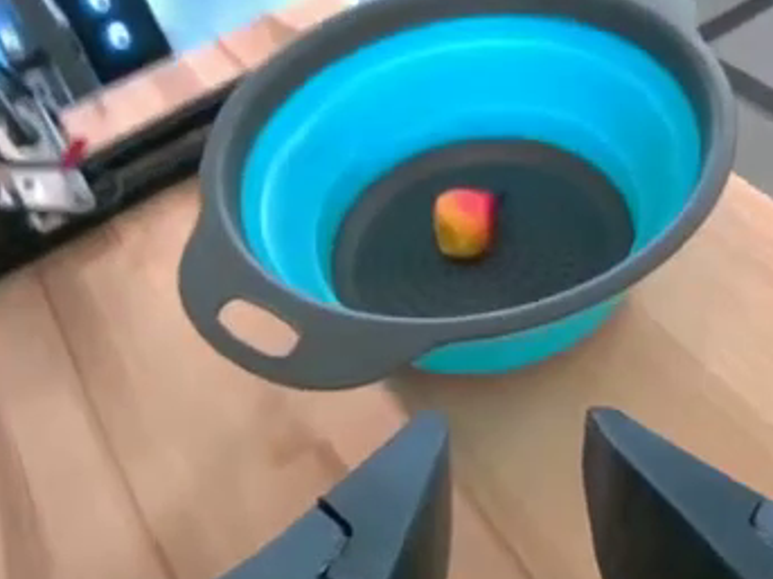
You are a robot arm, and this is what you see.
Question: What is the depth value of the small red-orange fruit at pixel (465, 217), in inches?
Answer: 12.6 inches

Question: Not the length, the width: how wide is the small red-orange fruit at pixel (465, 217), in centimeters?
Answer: 2.7 centimeters

